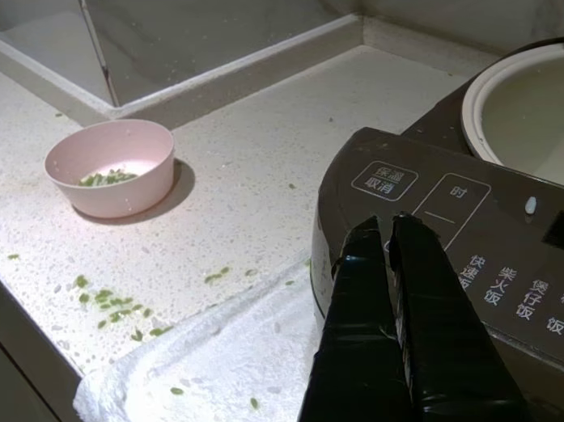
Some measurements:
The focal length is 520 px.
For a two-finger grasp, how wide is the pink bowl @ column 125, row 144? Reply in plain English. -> 12.2 centimeters wide.
